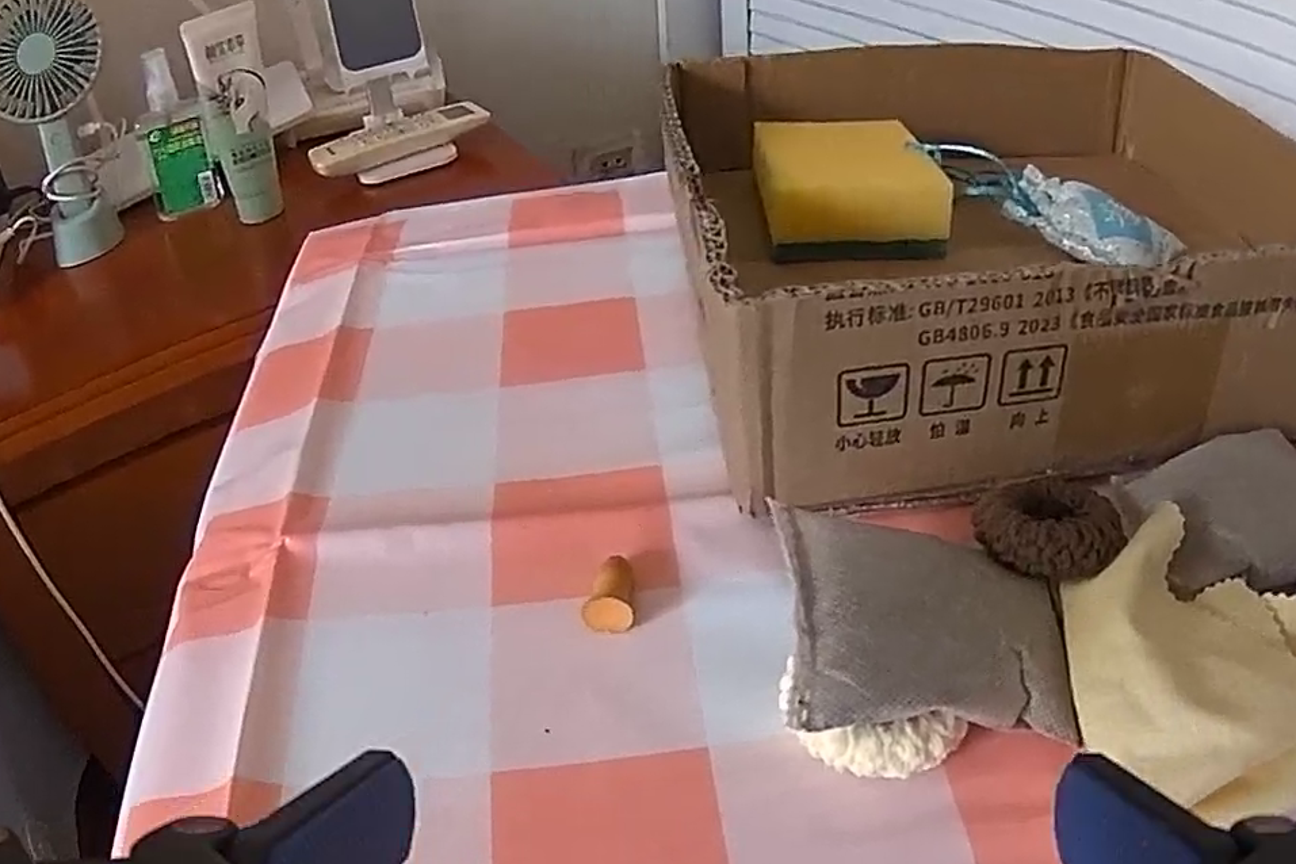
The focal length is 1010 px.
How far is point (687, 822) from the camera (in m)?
0.228
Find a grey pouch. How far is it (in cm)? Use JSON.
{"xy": [910, 618], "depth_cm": 23.5}
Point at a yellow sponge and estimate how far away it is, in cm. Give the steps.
Pixel: (852, 187)
Opposite edges: (759, 190), (954, 190)
Size in the image = 954 − 759 = 195 px
Real size ≈ 7.4 cm
Distance = focal length × real size / size in the image = 1010 × 7.4 / 195 = 38.3 cm
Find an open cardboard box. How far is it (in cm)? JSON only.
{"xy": [1019, 415], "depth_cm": 28.7}
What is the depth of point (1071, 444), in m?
0.297
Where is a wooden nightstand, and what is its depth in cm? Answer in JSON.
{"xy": [111, 374], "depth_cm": 49.2}
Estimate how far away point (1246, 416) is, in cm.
30.1
